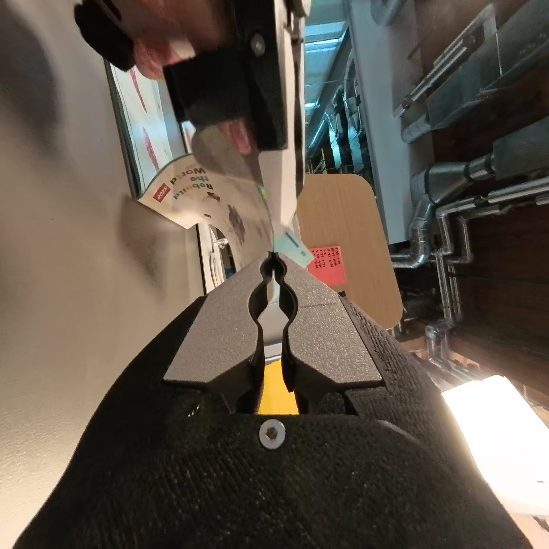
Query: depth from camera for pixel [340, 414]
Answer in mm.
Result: About 57 mm.
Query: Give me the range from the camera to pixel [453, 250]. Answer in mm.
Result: About 2542 mm.
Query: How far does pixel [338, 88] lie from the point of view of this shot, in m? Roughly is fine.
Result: About 3.88 m.
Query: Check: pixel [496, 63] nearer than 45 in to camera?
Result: No.
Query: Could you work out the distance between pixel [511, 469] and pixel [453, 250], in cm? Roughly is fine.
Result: About 256 cm.
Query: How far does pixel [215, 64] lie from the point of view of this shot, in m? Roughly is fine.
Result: About 0.10 m.
